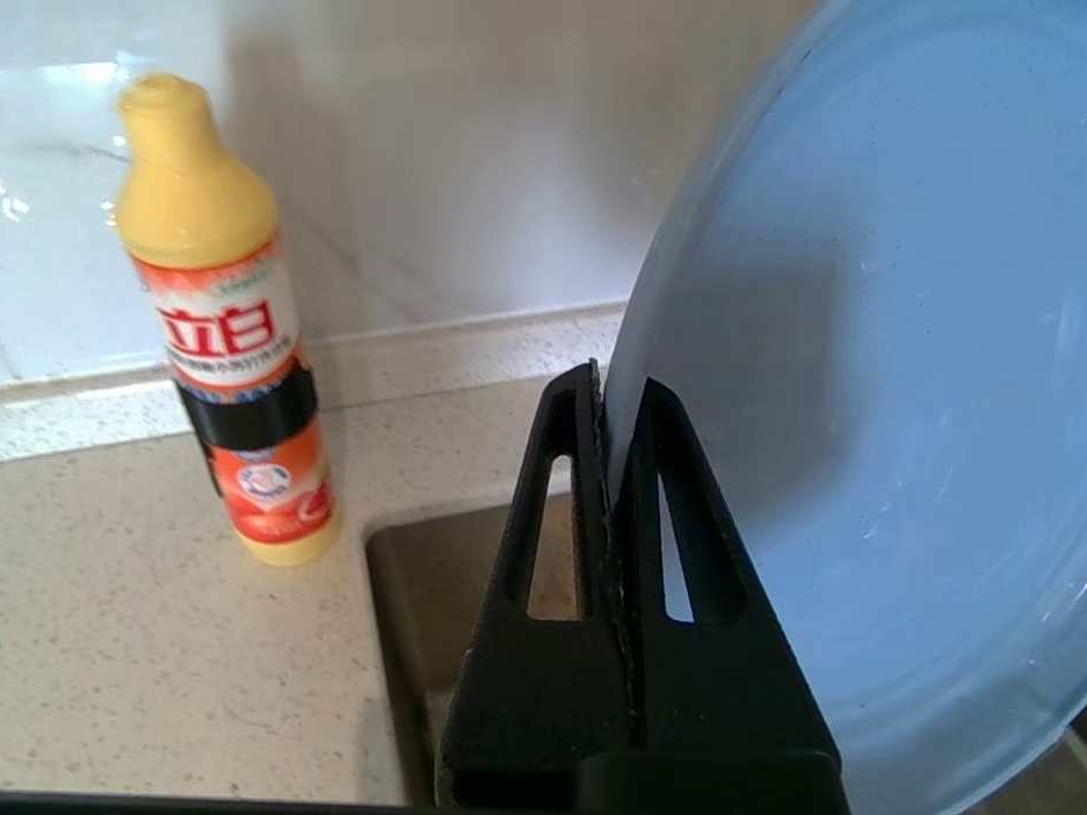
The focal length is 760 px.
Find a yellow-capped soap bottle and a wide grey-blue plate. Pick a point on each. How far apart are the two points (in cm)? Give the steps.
Yellow-capped soap bottle: at (230, 325), depth ≈ 31.7 cm
Wide grey-blue plate: at (942, 381), depth ≈ 18.4 cm
Difference in the image plane ≈ 22.7 cm
Depth difference = 31.7 - 18.4 = 13.3 cm
Total distance = √(difference in the image plane² + depth difference²) = √(22.7² + 13.3²) = 26.3 cm
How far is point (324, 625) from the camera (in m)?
0.381
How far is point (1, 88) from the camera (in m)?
0.339
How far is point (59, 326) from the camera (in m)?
0.414
